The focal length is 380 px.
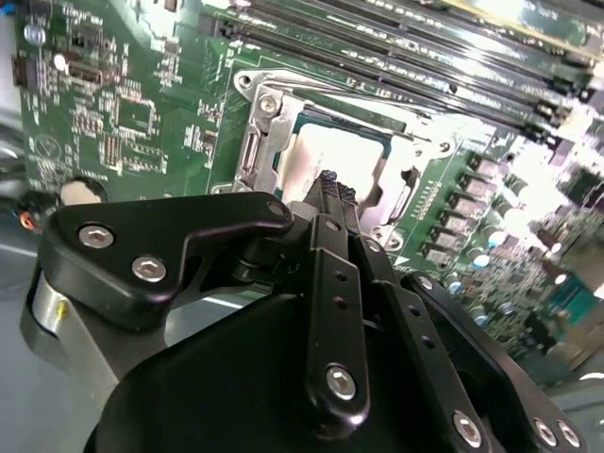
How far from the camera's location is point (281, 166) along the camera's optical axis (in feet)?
0.564

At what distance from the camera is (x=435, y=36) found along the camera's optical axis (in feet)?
0.480

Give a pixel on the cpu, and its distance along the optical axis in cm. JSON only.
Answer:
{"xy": [326, 145], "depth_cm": 16.5}

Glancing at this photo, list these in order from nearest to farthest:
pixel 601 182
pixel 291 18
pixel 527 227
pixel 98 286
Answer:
pixel 98 286 → pixel 291 18 → pixel 601 182 → pixel 527 227

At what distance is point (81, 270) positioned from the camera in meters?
0.066

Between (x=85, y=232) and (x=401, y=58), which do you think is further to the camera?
(x=401, y=58)

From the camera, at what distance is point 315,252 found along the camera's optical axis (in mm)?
98

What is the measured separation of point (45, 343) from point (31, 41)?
138 mm

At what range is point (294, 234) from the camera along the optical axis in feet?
0.377

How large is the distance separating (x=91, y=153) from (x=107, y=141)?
0.011m

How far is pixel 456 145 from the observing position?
0.171 meters

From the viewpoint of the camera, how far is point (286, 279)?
10.6 cm

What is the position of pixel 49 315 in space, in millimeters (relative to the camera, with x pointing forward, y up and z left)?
(73, -18, 49)

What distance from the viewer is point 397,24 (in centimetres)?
14.4

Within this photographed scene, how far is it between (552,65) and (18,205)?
24.6 cm

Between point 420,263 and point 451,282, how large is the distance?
0.019 metres

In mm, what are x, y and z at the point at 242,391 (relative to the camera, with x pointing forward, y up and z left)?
(61, -27, 10)

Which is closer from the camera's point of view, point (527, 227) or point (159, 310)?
point (159, 310)
